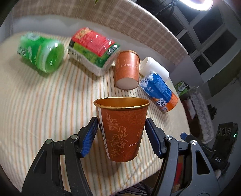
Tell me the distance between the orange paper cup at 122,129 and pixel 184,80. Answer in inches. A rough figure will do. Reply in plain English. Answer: Looks like 34 in.
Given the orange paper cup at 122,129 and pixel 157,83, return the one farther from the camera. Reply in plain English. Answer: It's pixel 157,83.
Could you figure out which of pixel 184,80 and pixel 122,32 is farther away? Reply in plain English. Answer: Pixel 184,80 lies farther out.
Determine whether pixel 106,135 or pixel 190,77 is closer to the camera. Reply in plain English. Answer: Pixel 106,135 is in front.
